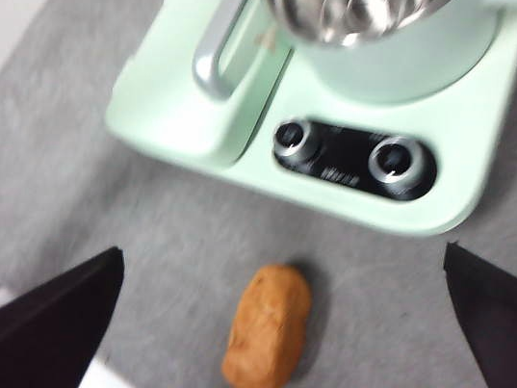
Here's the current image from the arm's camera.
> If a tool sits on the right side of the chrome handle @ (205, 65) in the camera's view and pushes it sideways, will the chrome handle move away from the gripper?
Yes.
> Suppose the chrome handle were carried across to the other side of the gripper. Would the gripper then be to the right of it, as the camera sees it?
No.
